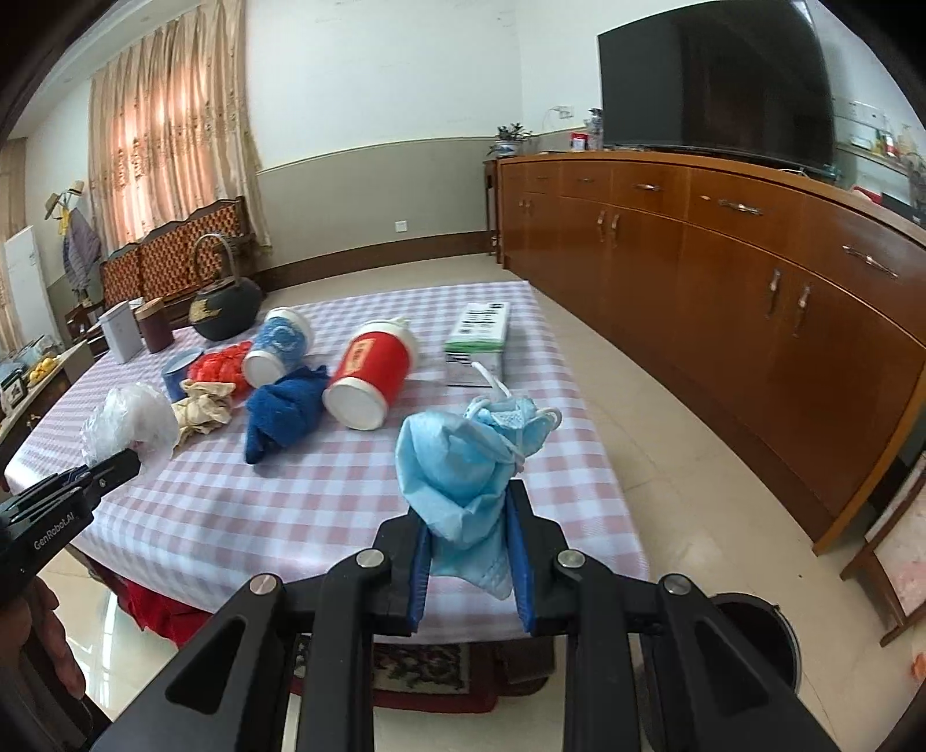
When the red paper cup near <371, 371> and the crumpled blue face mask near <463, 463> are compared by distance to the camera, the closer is the crumpled blue face mask.
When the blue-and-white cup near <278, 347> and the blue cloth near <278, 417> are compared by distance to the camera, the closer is the blue cloth.
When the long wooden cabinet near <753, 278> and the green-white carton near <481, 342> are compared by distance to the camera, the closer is the green-white carton.
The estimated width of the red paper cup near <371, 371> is 2.3in.
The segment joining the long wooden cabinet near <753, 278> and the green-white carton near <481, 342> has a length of 30.6in.
